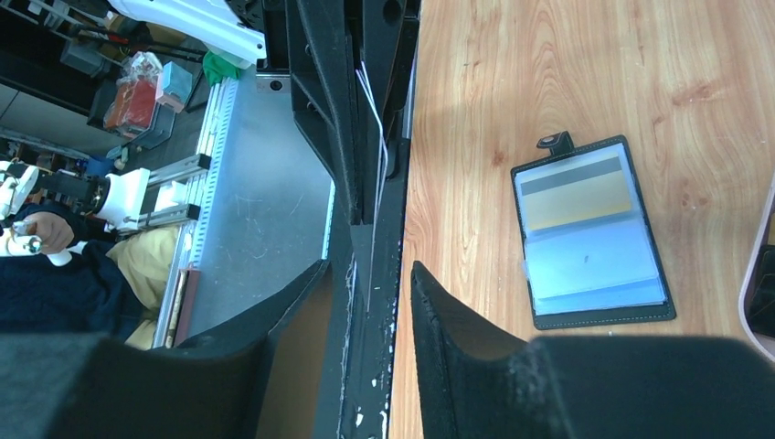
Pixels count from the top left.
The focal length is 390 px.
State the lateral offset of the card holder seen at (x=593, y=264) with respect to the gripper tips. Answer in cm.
It's 17.5 centimeters right.
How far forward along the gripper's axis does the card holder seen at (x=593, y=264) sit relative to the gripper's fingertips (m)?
0.094 meters.
